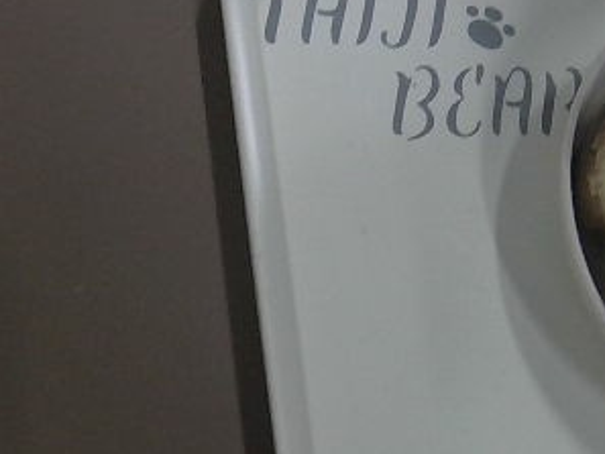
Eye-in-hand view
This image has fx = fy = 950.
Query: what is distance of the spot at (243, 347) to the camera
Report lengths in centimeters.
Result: That's 31.2 cm.
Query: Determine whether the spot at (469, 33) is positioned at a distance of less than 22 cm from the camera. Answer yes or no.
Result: No
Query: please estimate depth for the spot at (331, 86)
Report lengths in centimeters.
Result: It's roughly 35.4 cm from the lens.
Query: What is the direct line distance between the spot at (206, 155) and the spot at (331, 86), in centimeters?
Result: Approximately 5.6 cm.
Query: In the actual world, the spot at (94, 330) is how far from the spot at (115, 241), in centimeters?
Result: My estimate is 3.1 cm.
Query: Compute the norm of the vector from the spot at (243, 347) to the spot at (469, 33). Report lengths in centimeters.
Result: My estimate is 15.8 cm.
